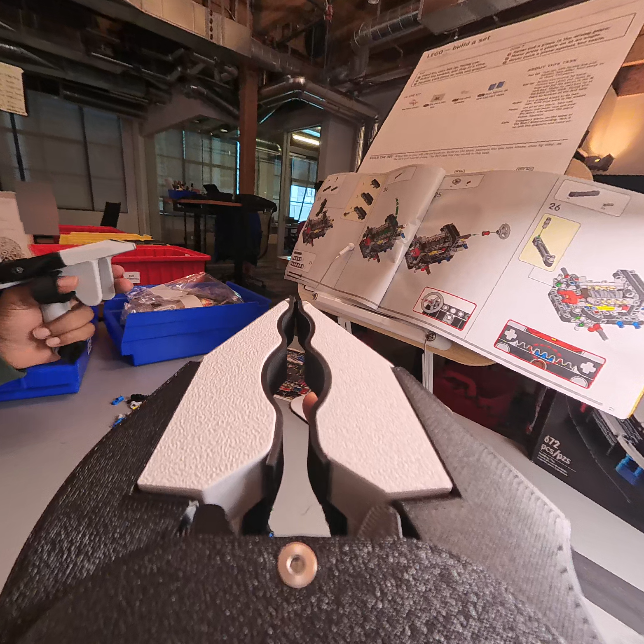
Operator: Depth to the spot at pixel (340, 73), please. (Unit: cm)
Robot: 424.0
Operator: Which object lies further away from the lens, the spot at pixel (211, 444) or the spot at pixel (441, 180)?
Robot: spot at pixel (441, 180)
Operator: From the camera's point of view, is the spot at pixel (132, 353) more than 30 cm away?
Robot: yes
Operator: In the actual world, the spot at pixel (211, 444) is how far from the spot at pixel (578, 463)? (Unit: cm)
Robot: 48.2
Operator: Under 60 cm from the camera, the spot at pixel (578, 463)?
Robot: yes
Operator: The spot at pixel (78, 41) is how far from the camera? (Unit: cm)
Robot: 425.6
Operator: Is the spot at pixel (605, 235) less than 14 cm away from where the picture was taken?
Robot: no
